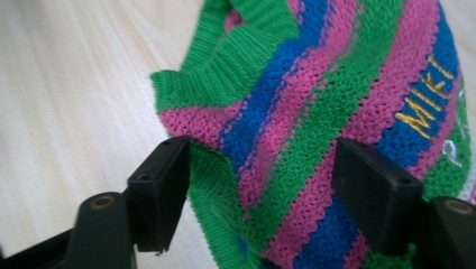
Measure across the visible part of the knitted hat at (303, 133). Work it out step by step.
Physical size ≈ 10.6 cm
Edge pixels: (172, 133), (467, 133)
Apparent size = 467 − 172 = 295 px
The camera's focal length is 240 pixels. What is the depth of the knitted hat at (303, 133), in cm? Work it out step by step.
Distance from the camera = focal length × physical size ÷ apparent size = 240 × 10.6 ÷ 295 = 8.6 cm
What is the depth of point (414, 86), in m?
0.080
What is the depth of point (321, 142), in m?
0.088
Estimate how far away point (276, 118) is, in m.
0.095
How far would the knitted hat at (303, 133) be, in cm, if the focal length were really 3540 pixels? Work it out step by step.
Distance from the camera = focal length × physical size ÷ apparent size = 3540 × 10.6 ÷ 295 = 127.2 cm
